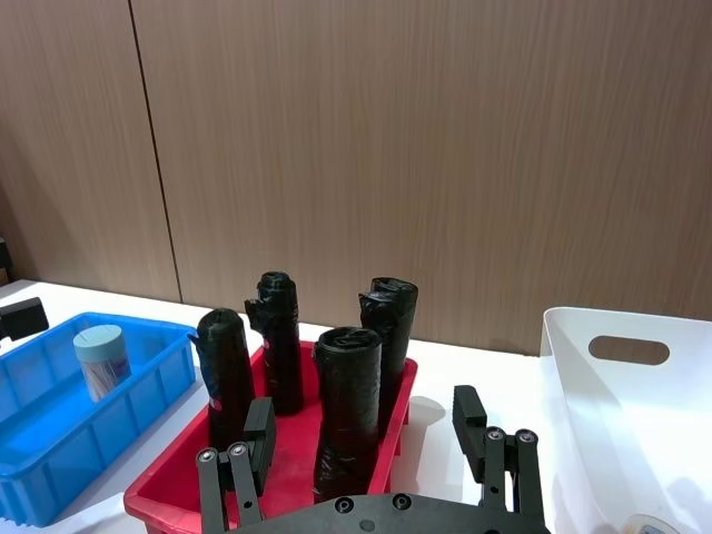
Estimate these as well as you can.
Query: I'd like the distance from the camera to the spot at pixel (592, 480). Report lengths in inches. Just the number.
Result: 16.0
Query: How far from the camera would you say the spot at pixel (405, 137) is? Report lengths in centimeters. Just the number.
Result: 55.7
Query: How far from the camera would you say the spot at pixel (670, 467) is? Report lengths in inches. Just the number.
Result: 16.4
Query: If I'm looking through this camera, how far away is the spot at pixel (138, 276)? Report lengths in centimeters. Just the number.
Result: 77.6
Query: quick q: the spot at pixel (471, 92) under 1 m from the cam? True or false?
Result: true
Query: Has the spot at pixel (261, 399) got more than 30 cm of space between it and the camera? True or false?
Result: false
